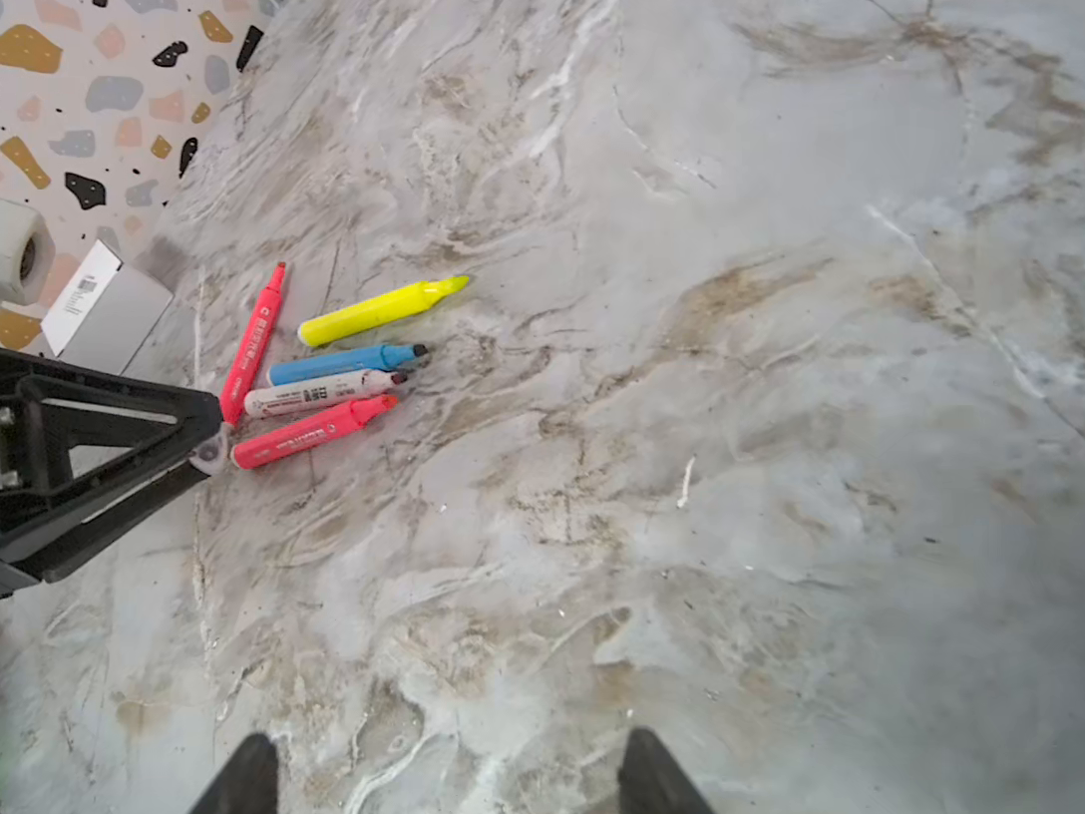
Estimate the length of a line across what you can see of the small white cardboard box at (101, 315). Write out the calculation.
Actual size ≈ 7.9 cm
Edge pixels: (66, 291), (142, 344)
Apparent size = √((142 − 66)² + (344 − 291)²) = 93 px
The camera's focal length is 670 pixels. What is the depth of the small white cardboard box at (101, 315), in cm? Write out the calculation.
Depth = focal length × actual size / apparent size = 670 × 7.9 / 93 = 56.9 cm
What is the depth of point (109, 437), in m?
0.266
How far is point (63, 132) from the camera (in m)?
0.681
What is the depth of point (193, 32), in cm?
75.0
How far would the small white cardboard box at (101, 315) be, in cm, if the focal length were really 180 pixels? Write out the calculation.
Depth = focal length × actual size / apparent size = 180 × 7.9 / 93 = 15.3 cm
